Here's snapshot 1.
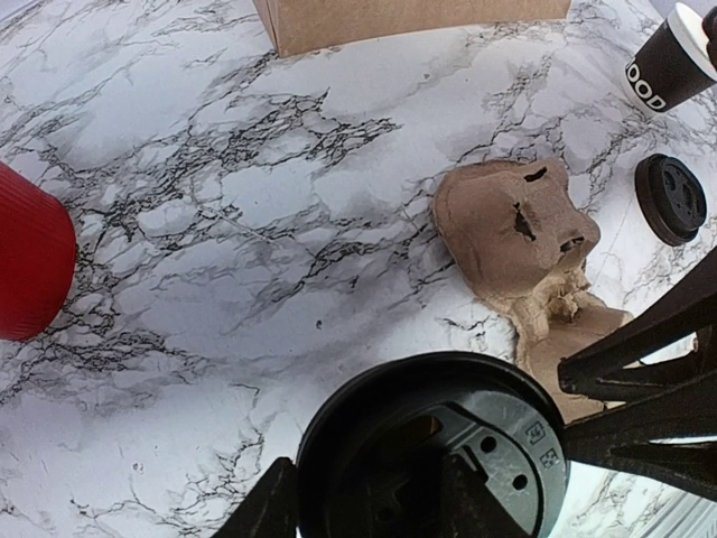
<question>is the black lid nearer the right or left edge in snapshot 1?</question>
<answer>right</answer>
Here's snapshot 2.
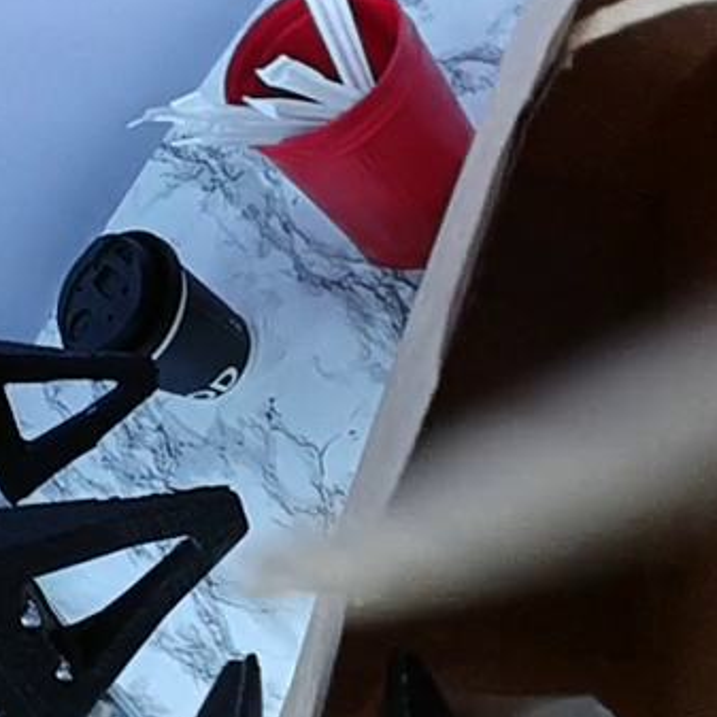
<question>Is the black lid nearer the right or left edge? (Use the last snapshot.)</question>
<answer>left</answer>
